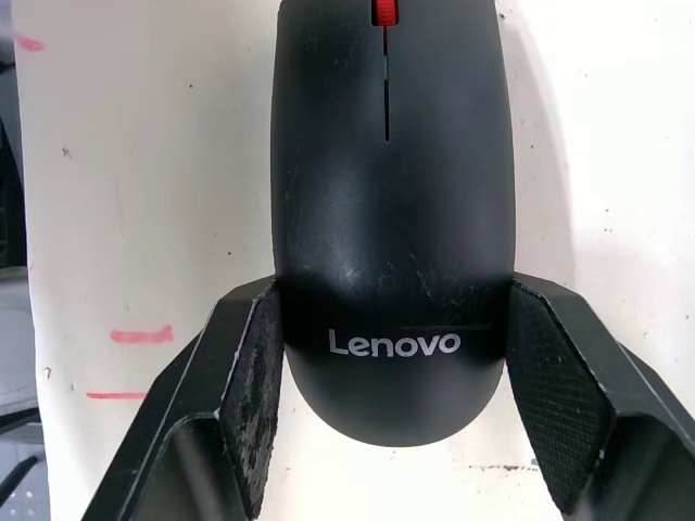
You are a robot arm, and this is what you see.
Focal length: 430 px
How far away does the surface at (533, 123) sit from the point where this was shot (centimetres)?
That's 12.0cm.

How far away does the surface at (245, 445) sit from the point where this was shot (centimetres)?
That's 6.4cm.

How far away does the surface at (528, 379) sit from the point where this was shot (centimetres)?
That's 8.0cm.

